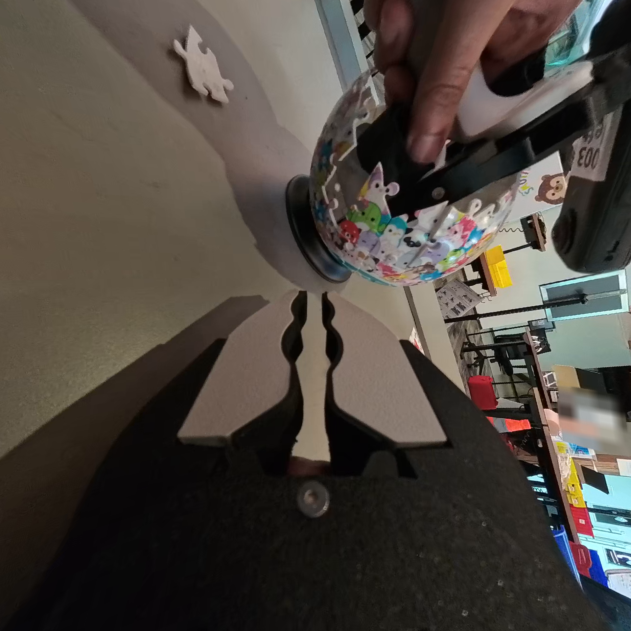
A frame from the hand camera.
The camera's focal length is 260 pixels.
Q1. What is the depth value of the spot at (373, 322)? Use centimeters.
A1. 10.3

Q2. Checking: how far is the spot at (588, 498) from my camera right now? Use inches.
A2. 159.4

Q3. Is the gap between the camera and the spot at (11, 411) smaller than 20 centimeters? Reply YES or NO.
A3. YES

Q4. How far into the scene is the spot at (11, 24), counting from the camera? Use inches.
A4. 3.4

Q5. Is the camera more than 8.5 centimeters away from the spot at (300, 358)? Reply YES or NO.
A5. YES

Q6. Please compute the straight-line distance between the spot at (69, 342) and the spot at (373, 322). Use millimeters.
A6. 101

